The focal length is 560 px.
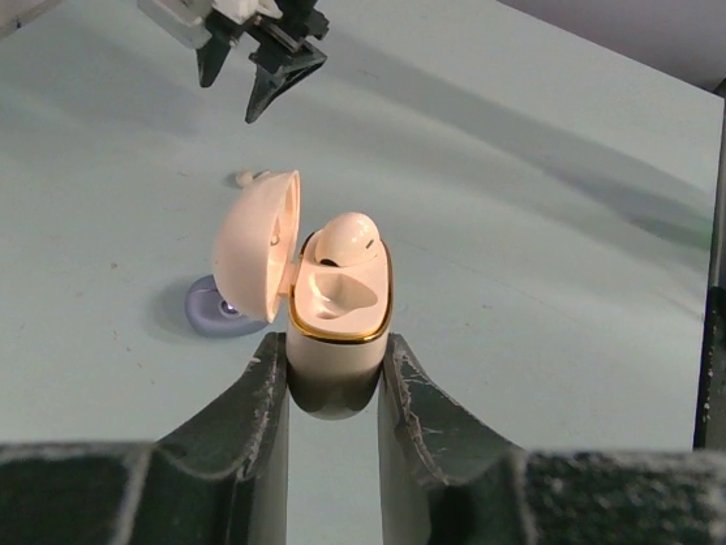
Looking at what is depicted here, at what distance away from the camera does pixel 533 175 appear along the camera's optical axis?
565 mm

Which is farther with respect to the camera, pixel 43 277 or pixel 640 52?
pixel 640 52

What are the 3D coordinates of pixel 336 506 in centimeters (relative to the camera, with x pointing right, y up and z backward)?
(-0.5, -4.7, -11.2)

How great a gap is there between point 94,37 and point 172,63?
8.5cm

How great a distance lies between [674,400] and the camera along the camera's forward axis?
45.1 centimetres

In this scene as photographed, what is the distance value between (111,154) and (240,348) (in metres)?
0.216

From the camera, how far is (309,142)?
53.0 cm

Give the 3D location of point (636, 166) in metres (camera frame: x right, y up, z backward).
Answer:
(0.291, 0.113, -0.602)

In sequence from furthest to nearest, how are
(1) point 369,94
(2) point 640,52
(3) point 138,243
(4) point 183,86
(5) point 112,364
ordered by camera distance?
1. (2) point 640,52
2. (1) point 369,94
3. (4) point 183,86
4. (3) point 138,243
5. (5) point 112,364

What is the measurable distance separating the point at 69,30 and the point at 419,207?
0.395 m

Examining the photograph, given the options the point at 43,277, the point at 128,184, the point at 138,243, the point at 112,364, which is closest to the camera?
the point at 112,364

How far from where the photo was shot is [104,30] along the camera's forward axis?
0.565 m

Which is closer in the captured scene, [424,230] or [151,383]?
[151,383]

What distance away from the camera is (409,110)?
583 millimetres

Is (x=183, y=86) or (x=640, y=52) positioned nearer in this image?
(x=183, y=86)

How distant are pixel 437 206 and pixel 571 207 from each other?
13.8cm

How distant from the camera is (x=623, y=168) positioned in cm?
59.7

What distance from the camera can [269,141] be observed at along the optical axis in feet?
1.707

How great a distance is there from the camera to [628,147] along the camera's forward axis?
0.618 m

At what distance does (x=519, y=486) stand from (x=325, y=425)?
5.6cm

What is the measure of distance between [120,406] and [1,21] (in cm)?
43.6

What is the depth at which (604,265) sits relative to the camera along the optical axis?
1.694 ft

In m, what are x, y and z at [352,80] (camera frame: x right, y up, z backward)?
(-0.011, 0.203, -0.592)
